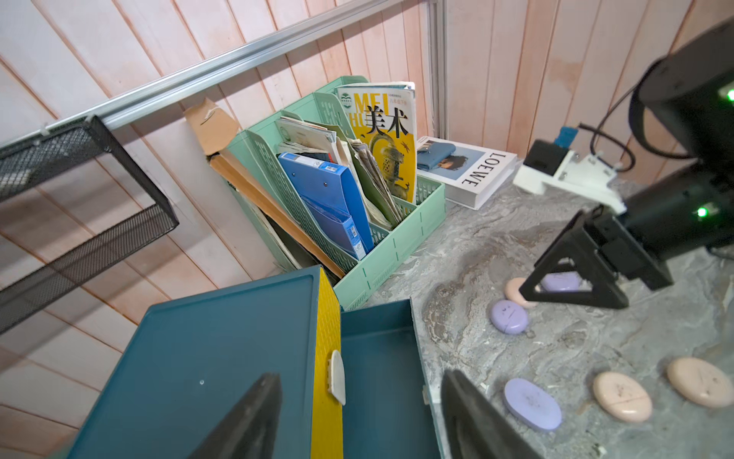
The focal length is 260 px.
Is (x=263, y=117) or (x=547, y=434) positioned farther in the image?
(x=263, y=117)

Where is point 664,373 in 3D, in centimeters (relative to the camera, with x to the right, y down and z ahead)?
(37.5, 16.0, 31.6)

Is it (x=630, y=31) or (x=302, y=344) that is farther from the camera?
(x=630, y=31)

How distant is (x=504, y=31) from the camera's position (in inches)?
23.35

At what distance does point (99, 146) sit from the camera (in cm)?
26.5

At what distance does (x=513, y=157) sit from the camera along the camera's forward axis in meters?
0.605

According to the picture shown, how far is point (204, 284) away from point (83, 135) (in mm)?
349

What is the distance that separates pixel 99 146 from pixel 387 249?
395 millimetres

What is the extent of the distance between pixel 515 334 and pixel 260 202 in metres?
0.398

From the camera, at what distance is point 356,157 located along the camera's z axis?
40.8 cm

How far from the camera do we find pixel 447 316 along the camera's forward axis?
16.87 inches

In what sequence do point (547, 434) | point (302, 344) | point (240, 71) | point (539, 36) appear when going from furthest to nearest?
point (539, 36) > point (240, 71) > point (547, 434) > point (302, 344)

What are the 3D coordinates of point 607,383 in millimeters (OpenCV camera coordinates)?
(297, 167, 308)

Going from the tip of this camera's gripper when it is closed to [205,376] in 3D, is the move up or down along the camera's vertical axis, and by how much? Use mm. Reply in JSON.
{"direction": "down", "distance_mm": 60}

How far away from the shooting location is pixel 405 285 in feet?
1.604

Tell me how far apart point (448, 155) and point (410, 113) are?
9.65 inches

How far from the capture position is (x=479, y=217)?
0.561 meters

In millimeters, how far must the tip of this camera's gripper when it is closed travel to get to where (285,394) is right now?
124

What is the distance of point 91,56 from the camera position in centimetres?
34.3

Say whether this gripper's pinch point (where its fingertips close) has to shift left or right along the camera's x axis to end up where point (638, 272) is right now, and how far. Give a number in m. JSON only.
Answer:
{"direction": "right", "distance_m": 0.221}

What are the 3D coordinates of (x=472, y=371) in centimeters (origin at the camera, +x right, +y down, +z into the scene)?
(15.9, 18.4, 36.6)

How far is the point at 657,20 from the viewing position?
437 millimetres

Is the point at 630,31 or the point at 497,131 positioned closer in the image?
the point at 630,31

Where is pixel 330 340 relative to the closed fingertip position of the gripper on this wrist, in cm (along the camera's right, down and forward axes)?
(-2.9, 4.6, 15.3)

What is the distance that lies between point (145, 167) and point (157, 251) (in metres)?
0.143

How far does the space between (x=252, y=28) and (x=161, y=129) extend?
22.2 centimetres

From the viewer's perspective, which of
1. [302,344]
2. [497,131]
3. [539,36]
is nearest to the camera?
[302,344]
